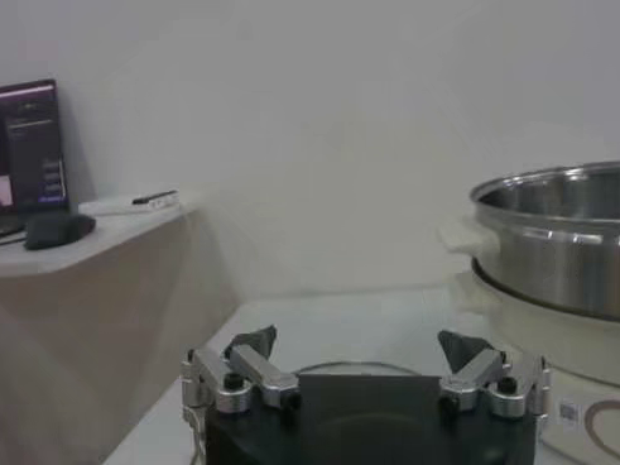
> If I'm looking through this camera, how far away is the spot at x=349, y=27? Reply in plain English.
The z-distance from the camera to the spot at x=349, y=27 is 67.7cm.
> The spot at x=308, y=149 or the spot at x=565, y=423, farther from camera? Reply in plain English.
Of the spot at x=308, y=149 and the spot at x=565, y=423, the more distant from the viewpoint is the spot at x=308, y=149.
> How far away from the viewer does the spot at x=89, y=220 sit? Reply in plain English.
The picture puts the spot at x=89, y=220 at a depth of 61.9cm.
> I'd like to know which is nearer the camera: the spot at x=437, y=143 or the spot at x=480, y=278. Reply in plain English.
Between the spot at x=480, y=278 and the spot at x=437, y=143, the nearer to the camera turns out to be the spot at x=480, y=278.
